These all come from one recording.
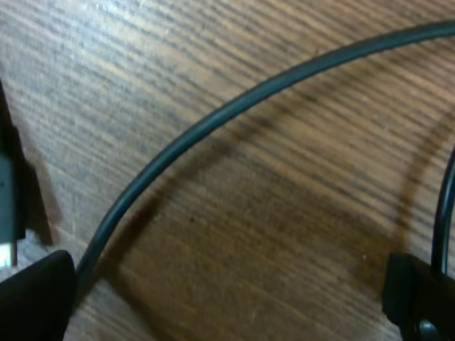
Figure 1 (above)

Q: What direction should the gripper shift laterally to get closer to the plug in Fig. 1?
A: left
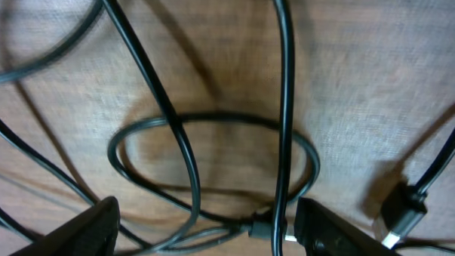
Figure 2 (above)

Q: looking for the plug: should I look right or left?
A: right
